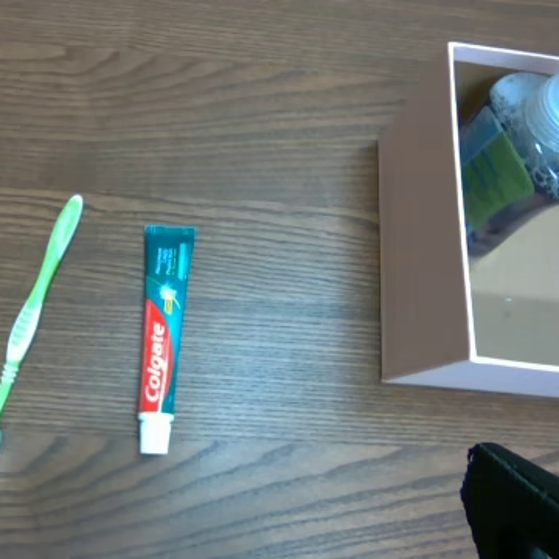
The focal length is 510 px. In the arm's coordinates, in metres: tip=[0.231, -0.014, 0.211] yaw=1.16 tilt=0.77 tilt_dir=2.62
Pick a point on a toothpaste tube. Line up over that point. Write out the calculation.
Toothpaste tube: at (168, 239)
Where the gripper would land: (176, 447)
Offset right in the picture ≈ -0.011 m
Offset up in the picture ≈ 0.131 m
Picture right, in the arm's axes = (cos(yaw), sin(yaw)) = (cos(1.16), sin(1.16)) = (0.399, 0.917)
Picture up, in the arm's axes = (-sin(yaw), cos(yaw)) = (-0.917, 0.399)
Move = offset right · picture right + offset up · picture up = -0.011 · (0.399, 0.917) + 0.131 · (-0.917, 0.399) = (-0.125, 0.042) m
New position = tip + move = (0.231, -0.014) + (-0.125, 0.042) = (0.106, 0.028) m
Distance to move = √((-0.125)² + 0.042²) = 0.132 m
Lined up already (within 0.02 m)? 0.132 ≥ 0.02, so no
